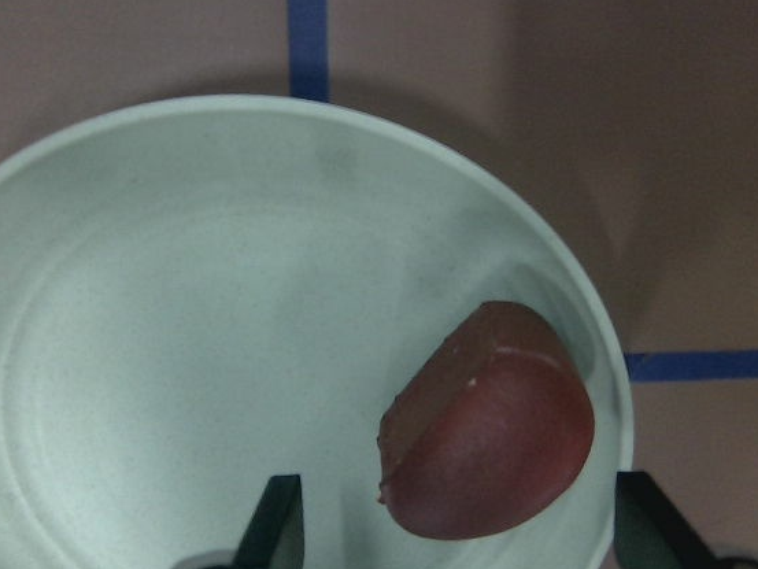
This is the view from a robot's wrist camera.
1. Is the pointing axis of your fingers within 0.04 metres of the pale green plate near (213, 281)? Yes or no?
No
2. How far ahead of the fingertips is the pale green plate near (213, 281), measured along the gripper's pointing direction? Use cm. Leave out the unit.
1.9
